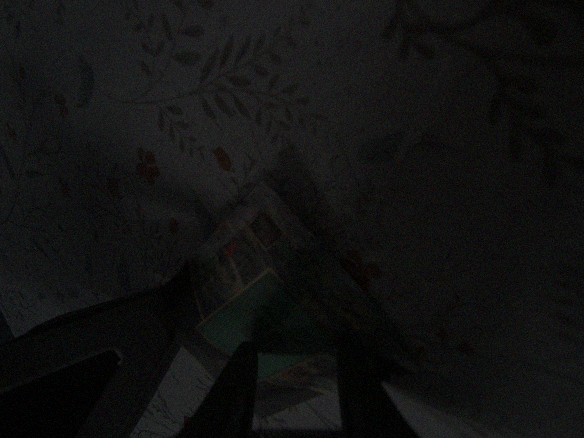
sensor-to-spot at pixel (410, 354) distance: 8.3 centimetres
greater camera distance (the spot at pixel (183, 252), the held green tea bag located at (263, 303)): The spot at pixel (183, 252)
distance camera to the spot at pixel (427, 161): 6.3 centimetres
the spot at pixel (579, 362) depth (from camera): 6.1 centimetres
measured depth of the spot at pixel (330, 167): 7.6 centimetres
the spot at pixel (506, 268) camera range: 6.2 centimetres
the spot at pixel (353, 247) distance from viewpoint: 8.0 centimetres
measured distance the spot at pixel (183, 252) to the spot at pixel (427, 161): 11.4 centimetres
